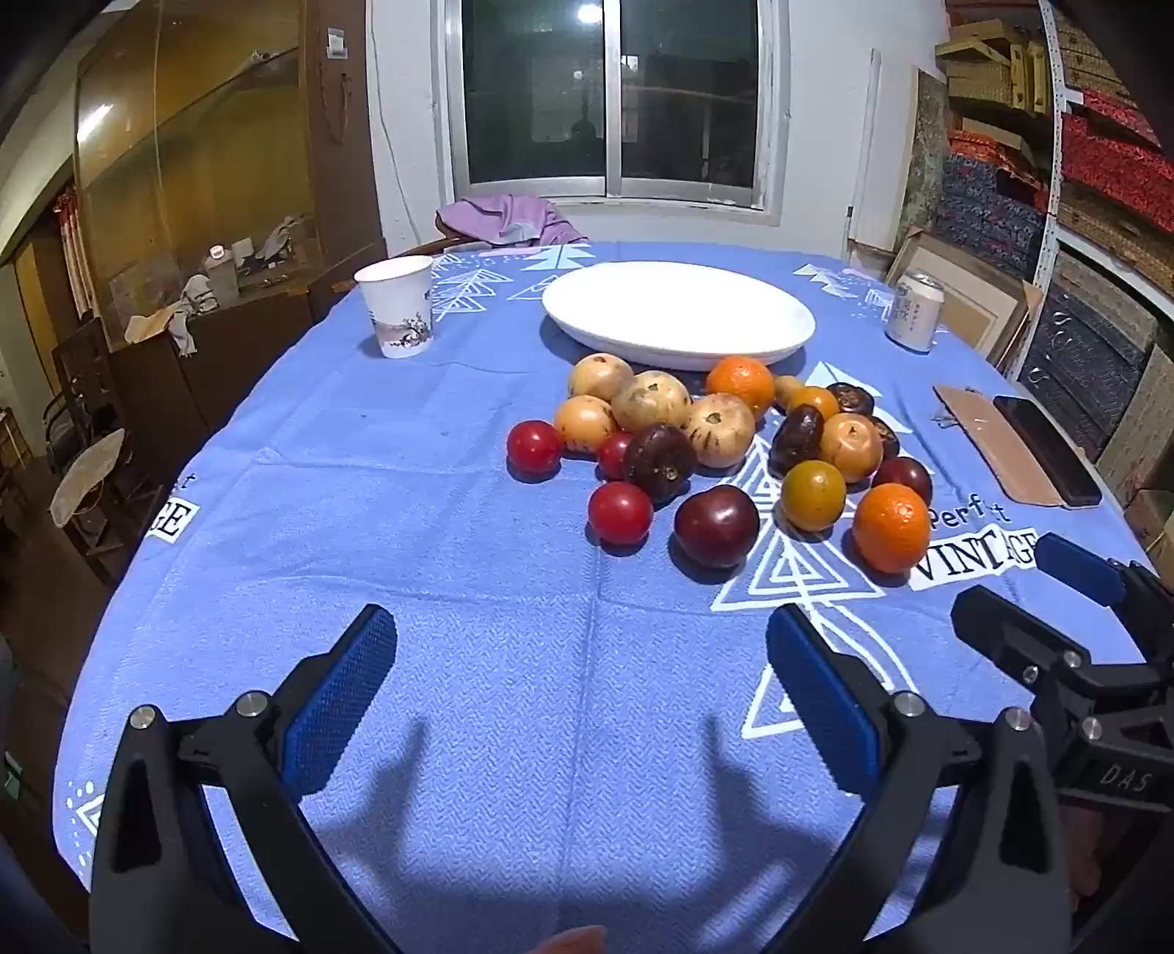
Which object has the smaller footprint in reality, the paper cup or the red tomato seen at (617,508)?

The red tomato

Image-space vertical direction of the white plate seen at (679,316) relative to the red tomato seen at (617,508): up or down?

Up

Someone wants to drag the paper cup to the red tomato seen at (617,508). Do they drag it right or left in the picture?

Right

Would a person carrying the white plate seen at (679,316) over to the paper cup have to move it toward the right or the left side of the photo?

Left

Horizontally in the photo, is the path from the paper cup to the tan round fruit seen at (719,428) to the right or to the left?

Right

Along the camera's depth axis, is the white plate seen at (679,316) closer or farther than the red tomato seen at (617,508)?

Farther

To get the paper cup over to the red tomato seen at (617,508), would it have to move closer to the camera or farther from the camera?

Closer

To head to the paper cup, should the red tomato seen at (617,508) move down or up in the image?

Up

